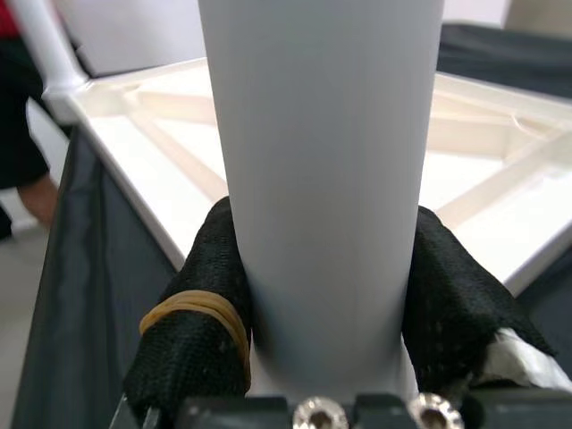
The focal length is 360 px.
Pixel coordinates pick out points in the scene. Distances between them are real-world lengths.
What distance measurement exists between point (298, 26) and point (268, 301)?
0.05m

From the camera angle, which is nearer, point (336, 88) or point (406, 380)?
point (336, 88)

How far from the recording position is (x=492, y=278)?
6.2cm

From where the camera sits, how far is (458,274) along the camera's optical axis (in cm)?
6.0

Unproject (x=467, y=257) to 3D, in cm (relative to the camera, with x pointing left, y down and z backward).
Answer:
(-3.2, 0.9, -6.5)

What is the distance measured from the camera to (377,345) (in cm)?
7.1

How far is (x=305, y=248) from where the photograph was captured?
0.191ft

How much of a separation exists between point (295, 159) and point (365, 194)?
0.47 inches

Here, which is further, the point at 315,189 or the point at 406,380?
the point at 406,380

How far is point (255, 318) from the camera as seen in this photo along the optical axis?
0.240 ft

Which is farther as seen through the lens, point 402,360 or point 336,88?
point 402,360

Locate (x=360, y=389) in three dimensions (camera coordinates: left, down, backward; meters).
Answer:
(-0.015, 0.038, -0.076)

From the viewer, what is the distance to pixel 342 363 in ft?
0.23

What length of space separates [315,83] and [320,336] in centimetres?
4.5

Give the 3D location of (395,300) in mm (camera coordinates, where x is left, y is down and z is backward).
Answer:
(-20, 17, -68)

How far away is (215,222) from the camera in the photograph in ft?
0.25

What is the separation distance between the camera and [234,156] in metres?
0.06

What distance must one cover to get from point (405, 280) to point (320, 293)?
0.69 inches

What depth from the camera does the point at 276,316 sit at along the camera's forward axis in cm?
6.8

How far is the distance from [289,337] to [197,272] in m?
0.02
